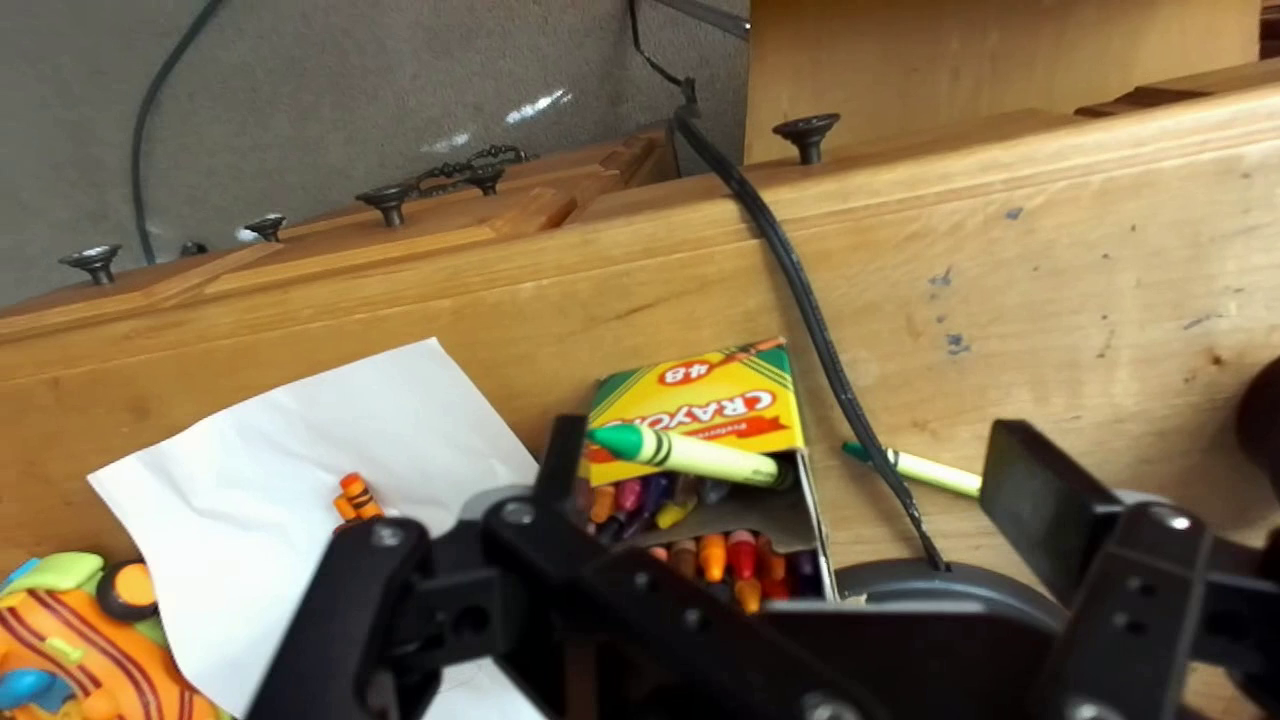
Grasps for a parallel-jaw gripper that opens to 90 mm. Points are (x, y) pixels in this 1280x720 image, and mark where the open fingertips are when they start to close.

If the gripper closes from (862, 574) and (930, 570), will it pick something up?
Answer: No

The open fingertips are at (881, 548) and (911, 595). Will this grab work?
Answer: Yes

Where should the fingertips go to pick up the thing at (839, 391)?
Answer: [[852, 487], [956, 426]]

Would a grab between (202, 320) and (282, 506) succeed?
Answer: No

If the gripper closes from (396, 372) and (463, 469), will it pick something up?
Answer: No

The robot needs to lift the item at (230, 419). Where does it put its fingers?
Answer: [[283, 354], [397, 528]]

